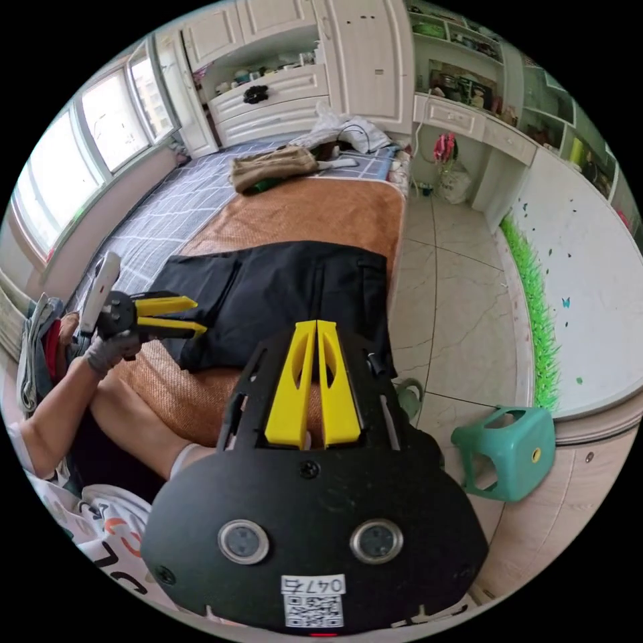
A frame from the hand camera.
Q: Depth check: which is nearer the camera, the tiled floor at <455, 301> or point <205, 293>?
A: point <205, 293>
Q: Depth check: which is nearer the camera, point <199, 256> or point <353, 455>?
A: point <353, 455>
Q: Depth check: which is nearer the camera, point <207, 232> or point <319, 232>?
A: point <319, 232>
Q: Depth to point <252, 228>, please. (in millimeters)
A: 474
